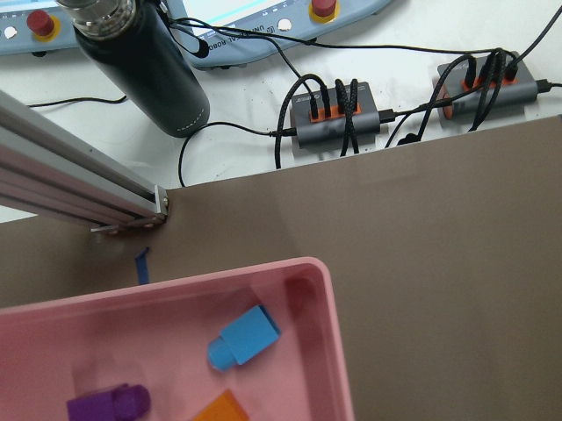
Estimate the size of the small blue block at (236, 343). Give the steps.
Real size ≈ 5.9 cm
Edge pixels: (211, 362), (272, 318)
Size in pixels = √((272 - 211)² + (362 - 318)²) = 75 px
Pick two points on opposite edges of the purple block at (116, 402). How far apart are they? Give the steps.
Real size ≈ 6.5 cm
Edge pixels: (67, 402), (149, 402)
Size in pixels = 149 - 67 = 82 px
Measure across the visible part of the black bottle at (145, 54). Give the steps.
Real size ≈ 6.8 cm
Edge pixels: (107, 76), (172, 40)
Size in pixels = √((172 - 107)² + (76 - 40)²) = 74 px
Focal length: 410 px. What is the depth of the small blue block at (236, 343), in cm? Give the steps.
Distance from the camera = focal length · real size / size in pixels = 410 · 5.9 / 75 = 32.3 cm
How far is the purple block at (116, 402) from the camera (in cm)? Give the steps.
Distance from the camera = focal length · real size / size in pixels = 410 · 6.5 / 82 = 32.5 cm
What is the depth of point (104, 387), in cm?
35.7
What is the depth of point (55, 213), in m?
0.300
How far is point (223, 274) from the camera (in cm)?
26.4
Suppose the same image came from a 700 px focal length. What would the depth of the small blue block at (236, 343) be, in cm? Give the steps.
Distance from the camera = focal length · real size / size in pixels = 700 · 5.9 / 75 = 55.1 cm
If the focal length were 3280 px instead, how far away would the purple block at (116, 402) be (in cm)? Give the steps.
Distance from the camera = focal length · real size / size in pixels = 3280 · 6.5 / 82 = 260.0 cm
